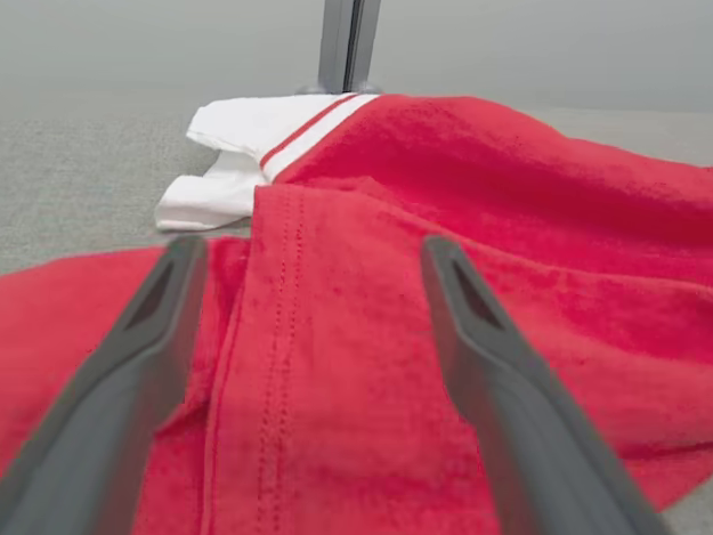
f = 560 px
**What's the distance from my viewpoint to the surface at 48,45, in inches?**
23.3

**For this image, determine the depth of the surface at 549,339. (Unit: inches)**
7.7

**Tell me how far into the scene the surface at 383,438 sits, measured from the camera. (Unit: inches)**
6.5

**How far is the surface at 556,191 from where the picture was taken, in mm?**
245

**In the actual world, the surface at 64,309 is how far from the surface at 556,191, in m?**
0.198

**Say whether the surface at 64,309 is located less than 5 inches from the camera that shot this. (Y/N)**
N.

